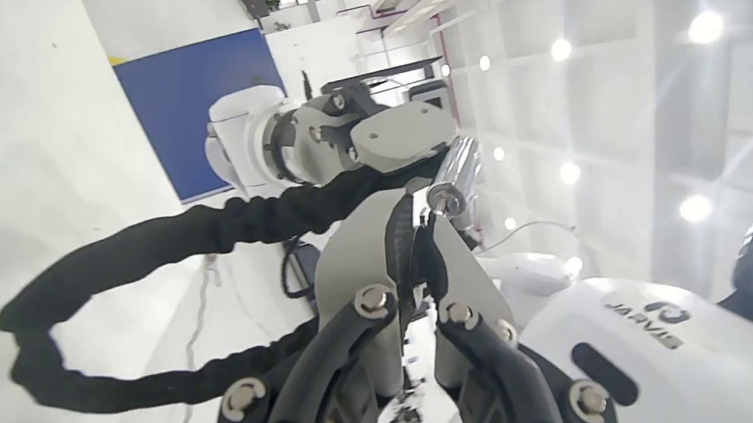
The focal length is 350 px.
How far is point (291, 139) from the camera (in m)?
0.254
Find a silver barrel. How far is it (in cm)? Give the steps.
Location: (451, 190)
Edges: (440, 167), (473, 183)
Apparent span = √((473 - 440)² + (183 - 167)²) = 37 px
Actual span ≈ 1.6 cm
Depth = focal length · actual span / apparent span = 350 · 1.6 / 37 = 15.1 cm
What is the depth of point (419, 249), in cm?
12.3
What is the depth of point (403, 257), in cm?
11.9
